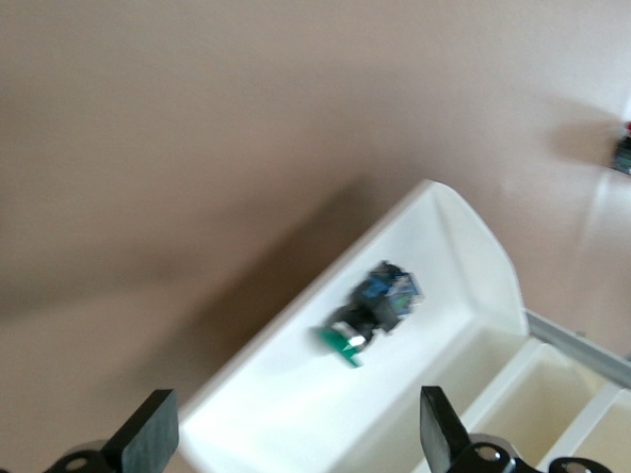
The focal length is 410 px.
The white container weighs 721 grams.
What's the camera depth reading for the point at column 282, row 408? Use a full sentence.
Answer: In this image, the depth of the point at column 282, row 408 is roughly 0.321 m.
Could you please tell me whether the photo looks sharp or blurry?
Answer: The photo looks somewhat blurry, especially around the small dark object in the white container.
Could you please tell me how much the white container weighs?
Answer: The white container weighs 721 grams.
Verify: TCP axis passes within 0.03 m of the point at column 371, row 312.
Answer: no
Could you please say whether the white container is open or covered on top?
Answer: Open on top
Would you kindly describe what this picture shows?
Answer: A white container with compartments sits on a brownish surface, holding a small dark object with blue and green parts, while two black gripper fingers reach in from the bottom edge.
